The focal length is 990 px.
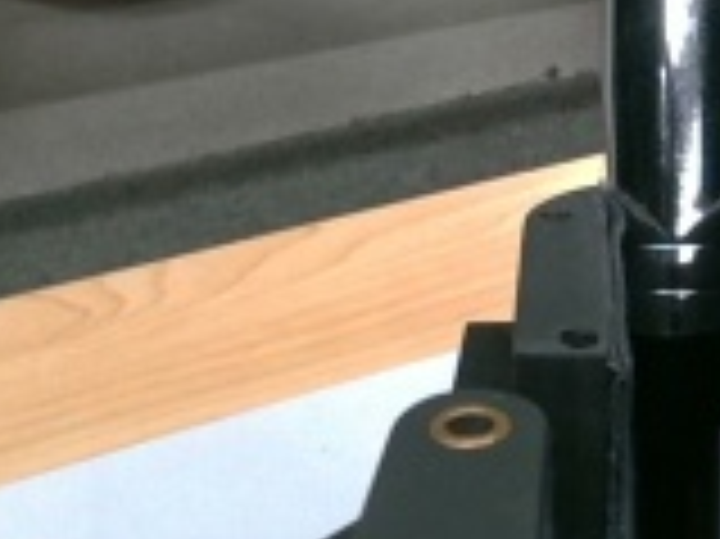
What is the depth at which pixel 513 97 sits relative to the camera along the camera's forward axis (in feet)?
4.789

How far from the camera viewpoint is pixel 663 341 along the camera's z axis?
0.288 feet

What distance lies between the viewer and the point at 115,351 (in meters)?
0.352

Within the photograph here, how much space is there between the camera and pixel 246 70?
156.7 centimetres

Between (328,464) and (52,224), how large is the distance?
1.137m

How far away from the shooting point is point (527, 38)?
1.573 metres

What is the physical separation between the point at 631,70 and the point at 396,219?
30.1 cm

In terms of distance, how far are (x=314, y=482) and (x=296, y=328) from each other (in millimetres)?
79

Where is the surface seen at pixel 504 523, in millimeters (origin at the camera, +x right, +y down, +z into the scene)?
(9, 16, 61)

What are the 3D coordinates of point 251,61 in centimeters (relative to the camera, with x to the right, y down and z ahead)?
(-16.0, -32.6, 158.7)

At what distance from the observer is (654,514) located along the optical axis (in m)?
0.090

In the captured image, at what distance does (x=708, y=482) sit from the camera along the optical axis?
88 millimetres

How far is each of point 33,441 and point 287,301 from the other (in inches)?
3.49

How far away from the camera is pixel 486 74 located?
1510mm

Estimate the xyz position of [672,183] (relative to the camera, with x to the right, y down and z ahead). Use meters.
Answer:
(0.028, -0.008, 0.085)

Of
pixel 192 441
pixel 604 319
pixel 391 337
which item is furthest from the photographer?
pixel 391 337

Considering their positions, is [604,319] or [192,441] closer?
[604,319]

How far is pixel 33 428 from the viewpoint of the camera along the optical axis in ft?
1.090

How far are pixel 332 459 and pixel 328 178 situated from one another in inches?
43.18

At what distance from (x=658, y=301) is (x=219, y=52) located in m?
1.585

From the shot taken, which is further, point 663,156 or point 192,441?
point 192,441

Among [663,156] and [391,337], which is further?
[391,337]

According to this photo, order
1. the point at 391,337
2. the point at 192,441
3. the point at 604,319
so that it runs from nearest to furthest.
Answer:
the point at 604,319
the point at 192,441
the point at 391,337
